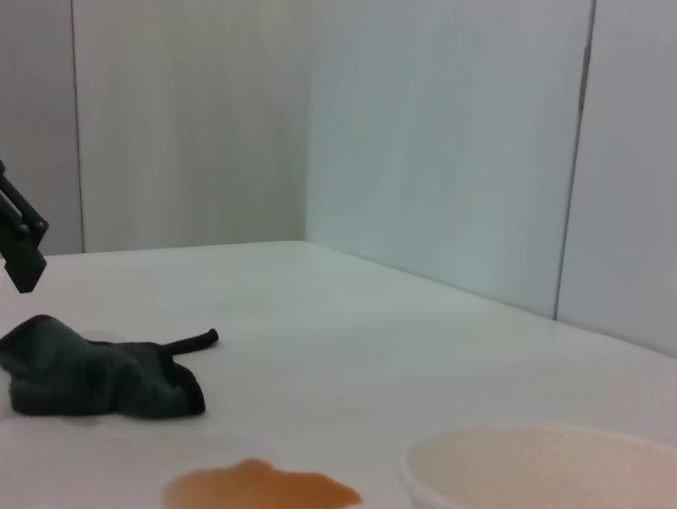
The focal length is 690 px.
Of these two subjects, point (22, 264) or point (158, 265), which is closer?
point (22, 264)

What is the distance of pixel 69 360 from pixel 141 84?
3.865 ft

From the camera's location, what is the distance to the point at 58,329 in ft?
1.323

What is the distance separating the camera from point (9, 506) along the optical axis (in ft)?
0.933

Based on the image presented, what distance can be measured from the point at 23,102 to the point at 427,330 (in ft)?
4.454

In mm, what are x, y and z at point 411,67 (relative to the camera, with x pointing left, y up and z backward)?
(-74, 190, -706)

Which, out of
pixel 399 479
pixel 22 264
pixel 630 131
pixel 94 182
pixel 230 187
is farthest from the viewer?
pixel 94 182

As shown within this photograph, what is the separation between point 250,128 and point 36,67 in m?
0.680

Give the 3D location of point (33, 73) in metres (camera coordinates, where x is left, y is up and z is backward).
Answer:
(0.674, 0.400, -1.570)

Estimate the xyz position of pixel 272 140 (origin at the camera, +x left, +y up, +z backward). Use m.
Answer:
(0.108, 0.186, -1.137)

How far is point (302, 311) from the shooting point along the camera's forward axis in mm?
575

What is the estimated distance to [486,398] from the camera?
0.415 m

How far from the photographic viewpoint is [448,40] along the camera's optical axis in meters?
0.664

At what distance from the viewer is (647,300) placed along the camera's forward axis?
1.695 ft

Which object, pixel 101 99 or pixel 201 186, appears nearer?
pixel 201 186

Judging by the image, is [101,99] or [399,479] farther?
[101,99]

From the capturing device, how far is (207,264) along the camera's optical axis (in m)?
0.722

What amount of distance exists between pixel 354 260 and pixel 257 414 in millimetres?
413

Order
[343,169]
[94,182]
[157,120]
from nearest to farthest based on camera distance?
[343,169], [157,120], [94,182]

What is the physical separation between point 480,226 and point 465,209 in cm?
2.4

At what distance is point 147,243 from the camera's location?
1.505 m

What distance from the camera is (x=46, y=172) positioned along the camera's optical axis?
1.649 meters

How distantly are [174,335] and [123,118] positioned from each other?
114.0 cm
